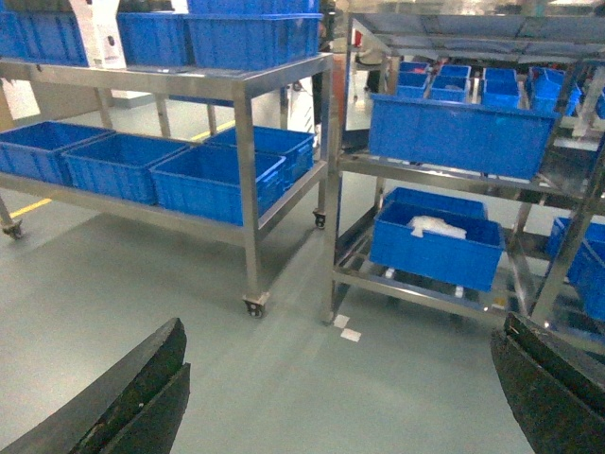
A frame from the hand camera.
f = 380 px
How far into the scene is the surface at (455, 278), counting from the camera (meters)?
1.28 m
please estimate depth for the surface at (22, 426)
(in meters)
1.12 m
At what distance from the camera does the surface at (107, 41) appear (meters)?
1.29 m
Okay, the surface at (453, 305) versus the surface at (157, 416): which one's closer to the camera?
the surface at (157, 416)
